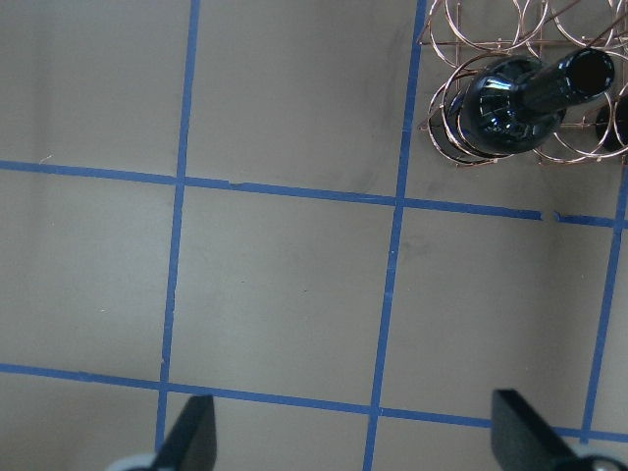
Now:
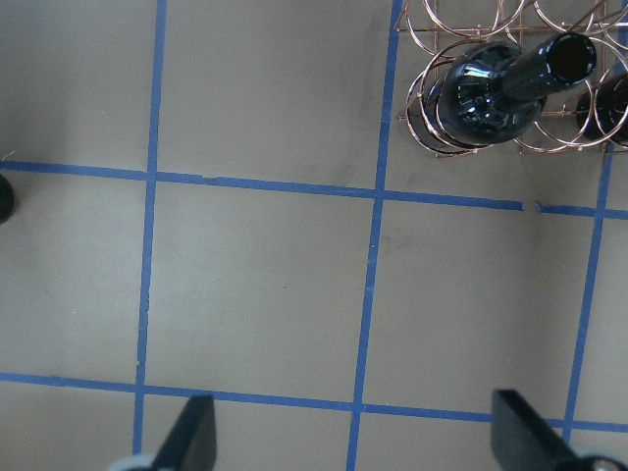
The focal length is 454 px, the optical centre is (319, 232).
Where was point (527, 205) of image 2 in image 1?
[546, 215]
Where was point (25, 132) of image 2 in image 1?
[61, 138]
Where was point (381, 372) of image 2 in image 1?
[398, 376]
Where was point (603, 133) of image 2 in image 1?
[623, 145]
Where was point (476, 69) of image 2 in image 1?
[497, 81]
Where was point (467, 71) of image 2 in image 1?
[489, 83]
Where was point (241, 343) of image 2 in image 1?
[262, 345]
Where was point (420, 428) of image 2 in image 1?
[436, 433]
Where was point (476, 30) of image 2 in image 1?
[497, 44]
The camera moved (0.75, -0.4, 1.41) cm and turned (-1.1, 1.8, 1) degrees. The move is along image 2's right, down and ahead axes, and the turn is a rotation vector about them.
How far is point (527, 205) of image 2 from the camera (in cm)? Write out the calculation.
Same point in image 1: (546, 215)
Lens distortion: small
Corrected for the turn = (546, 215) rotated by (1.1, -1.8, -1) degrees = (528, 203)
Shift in y = 203 - 205 = -2 px, too small to triangulate
Depth by eye ≈ 48.8 cm
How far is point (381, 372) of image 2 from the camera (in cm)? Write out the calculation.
Same point in image 1: (398, 376)
Lens distortion: small
Corrected for the turn = (398, 376) rotated by (1.1, -1.8, -1) degrees = (385, 365)
Shift in y = 365 - 372 = -7 px, too small to triangulate
Depth by eye ≈ 50.9 cm
